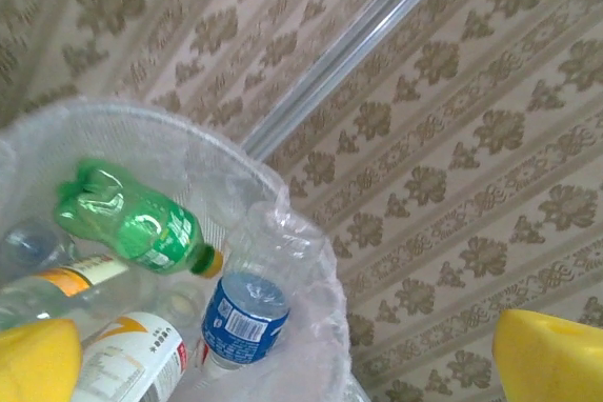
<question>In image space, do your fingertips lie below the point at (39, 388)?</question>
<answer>No.</answer>
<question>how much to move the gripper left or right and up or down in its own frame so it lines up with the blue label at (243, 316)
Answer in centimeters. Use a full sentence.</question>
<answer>To center the blue label at (243, 316) on the tool axis, the gripper moves 2.7 cm to the left and 15.3 cm down.</answer>
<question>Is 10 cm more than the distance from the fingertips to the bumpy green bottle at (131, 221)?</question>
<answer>no</answer>
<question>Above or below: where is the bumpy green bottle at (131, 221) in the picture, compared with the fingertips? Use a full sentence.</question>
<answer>The bumpy green bottle at (131, 221) appears above the fingertips in the picture.</answer>
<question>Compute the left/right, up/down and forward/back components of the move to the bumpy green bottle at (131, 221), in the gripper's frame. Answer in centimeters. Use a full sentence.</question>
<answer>Using the gripper's own axes, the move from the fingertips to the bumpy green bottle at (131, 221) is 11.3 cm to the left, 8.9 cm down and 19.8 cm forward.</answer>
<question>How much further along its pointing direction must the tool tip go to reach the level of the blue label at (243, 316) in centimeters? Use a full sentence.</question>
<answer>In the gripper's forward direction, the gap from the tips to the blue label at (243, 316) measures 16.6 cm.</answer>
